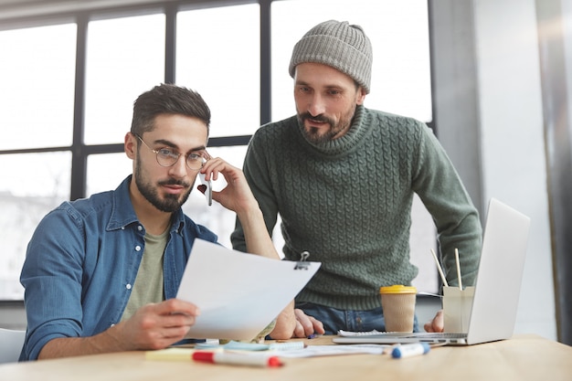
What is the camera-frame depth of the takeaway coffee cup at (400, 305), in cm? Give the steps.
Opposite edges: (398, 284), (398, 332)
Actual size across the view: about 11.7 cm
Size in the image = 332 - 284 = 48 px
Focal length: about 620 px
Distance from the camera = focal length * actual size / size in the image = 620 * 11.7 / 48 = 151.1 cm
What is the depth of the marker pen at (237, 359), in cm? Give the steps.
Opposite edges: (191, 356), (283, 362)
Actual size across the view: about 12.0 cm
Size in the image = sqrt((283 - 191)^2 + (362 - 356)^2) = 92 px
Distance from the camera = focal length * actual size / size in the image = 620 * 12.0 / 92 = 80.9 cm
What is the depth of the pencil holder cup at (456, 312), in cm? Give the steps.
Opposite edges: (457, 286), (457, 333)
Actual size across the view: about 10.5 cm
Size in the image = 333 - 286 = 47 px
Distance from the camera = focal length * actual size / size in the image = 620 * 10.5 / 47 = 138.5 cm
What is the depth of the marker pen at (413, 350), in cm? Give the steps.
Opposite edges: (390, 353), (430, 347)
Actual size across the view: about 6.3 cm
Size in the image = sqrt((430 - 390)^2 + (353 - 347)^2) = 40 px
Distance from the camera = focal length * actual size / size in the image = 620 * 6.3 / 40 = 97.7 cm
